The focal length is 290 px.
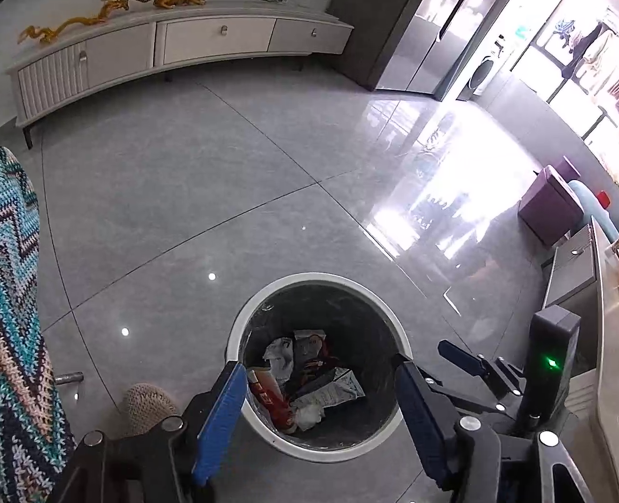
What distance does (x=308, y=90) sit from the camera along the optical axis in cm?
134.7

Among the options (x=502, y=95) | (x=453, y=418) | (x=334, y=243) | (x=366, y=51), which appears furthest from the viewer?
(x=502, y=95)

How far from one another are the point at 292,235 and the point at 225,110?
674 millimetres

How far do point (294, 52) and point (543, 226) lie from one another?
169.8 centimetres

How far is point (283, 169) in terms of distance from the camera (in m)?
0.91

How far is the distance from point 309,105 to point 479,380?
50.95 inches

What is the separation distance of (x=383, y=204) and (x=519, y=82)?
10.455ft

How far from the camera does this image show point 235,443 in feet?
1.45

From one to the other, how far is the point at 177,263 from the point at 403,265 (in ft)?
2.02

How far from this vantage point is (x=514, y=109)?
2524 millimetres

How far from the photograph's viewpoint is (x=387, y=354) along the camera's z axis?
0.39 meters

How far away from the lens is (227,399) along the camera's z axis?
0.286 feet

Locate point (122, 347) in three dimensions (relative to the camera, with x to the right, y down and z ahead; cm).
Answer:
(-38.9, 18.2, 48.3)

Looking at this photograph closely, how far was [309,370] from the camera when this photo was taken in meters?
0.42

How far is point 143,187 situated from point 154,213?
0.12 m

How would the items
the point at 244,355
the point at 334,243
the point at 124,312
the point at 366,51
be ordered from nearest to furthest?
1. the point at 244,355
2. the point at 124,312
3. the point at 334,243
4. the point at 366,51

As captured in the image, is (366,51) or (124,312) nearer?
(124,312)

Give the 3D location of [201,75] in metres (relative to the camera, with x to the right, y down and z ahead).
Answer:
(-0.540, -0.908, 1.195)

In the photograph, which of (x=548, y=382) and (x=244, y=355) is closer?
(x=548, y=382)

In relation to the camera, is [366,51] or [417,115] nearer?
[366,51]

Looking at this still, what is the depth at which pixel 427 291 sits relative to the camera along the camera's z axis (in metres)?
0.79

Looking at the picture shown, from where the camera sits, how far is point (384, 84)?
5.240 feet

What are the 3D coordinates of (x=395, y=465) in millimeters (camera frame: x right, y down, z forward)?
(187, 461, 484)
